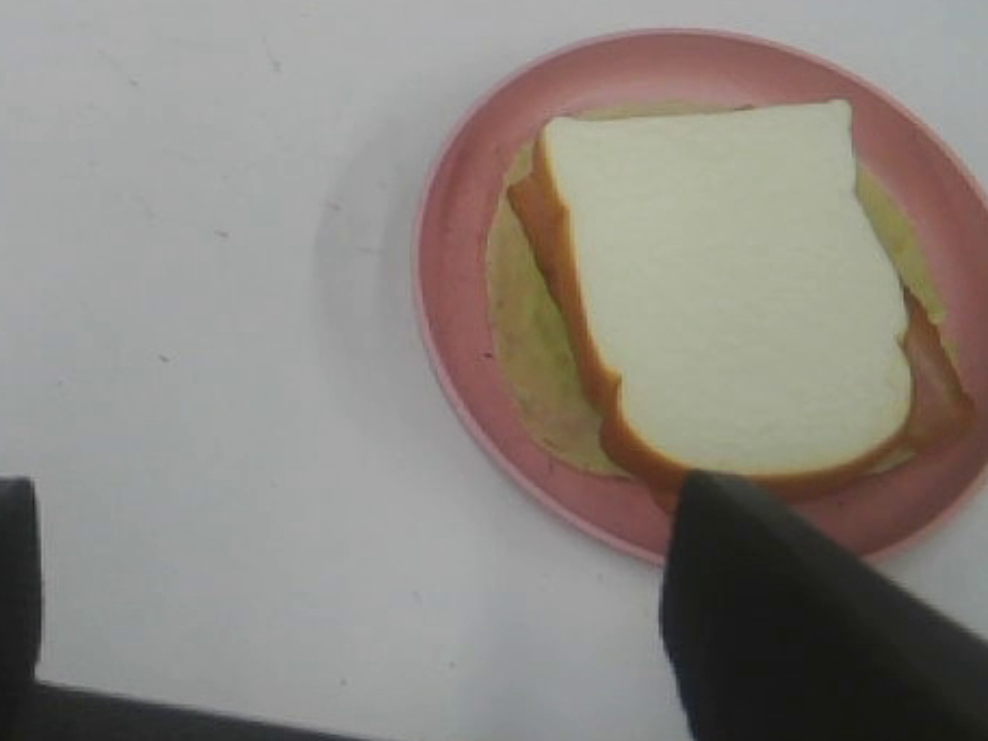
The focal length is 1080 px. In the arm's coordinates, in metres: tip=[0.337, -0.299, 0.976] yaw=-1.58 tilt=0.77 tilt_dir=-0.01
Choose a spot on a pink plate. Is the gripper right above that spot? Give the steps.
Pink plate: pixel (900, 503)
Going straight down, the gripper lands at: (330, 673)
Error right in the picture ≈ 0.178 m
Error up in the picture ≈ 0.049 m
Picture right, in the arm's axes = (cos(yaw), sin(yaw)) = (cos(-1.58), sin(-1.58)) = (-0.009, -1.000)
Picture up, in the arm's axes = (-sin(yaw), cos(yaw)) = (1.000, -0.009)
Move = error right × picture right + error up × picture up = 0.178 × (-0.009, -1.000) + 0.049 × (1.000, -0.009) = (0.047, -0.178) m
Goal = tip + move = (0.337, -0.299) + (0.047, -0.178) = (0.384, -0.477) m
Length of the move = √(0.047² + (-0.178)²) = 0.184 m
Lined up (within 0.02 m)? 0.184 ≥ 0.02, so no
